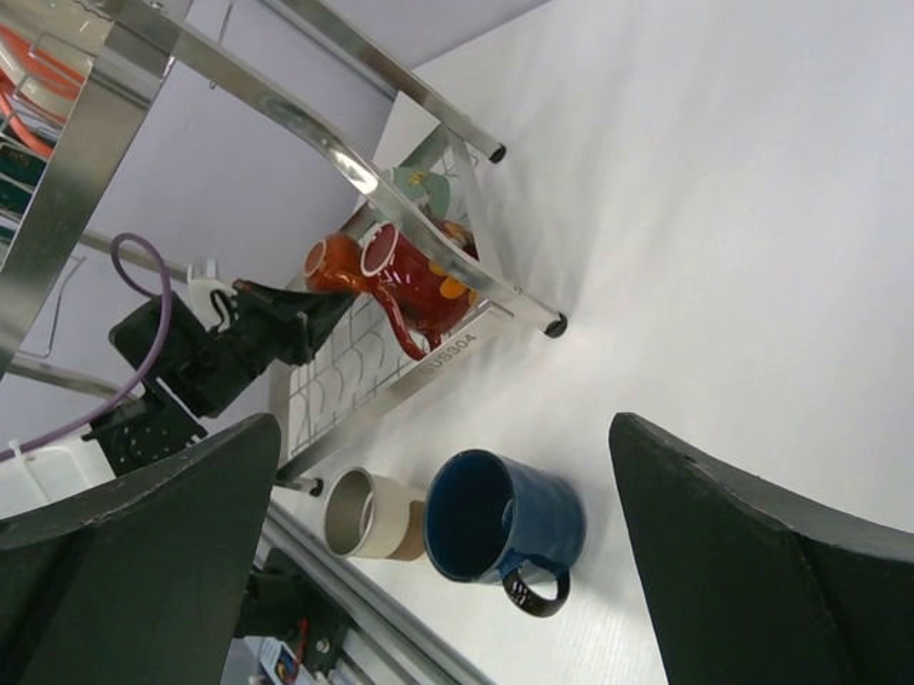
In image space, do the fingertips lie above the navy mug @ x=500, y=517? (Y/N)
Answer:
Y.
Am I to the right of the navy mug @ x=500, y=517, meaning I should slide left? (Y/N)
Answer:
N
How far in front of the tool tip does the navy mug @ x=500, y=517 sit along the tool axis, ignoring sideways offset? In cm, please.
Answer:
10.5cm forward.
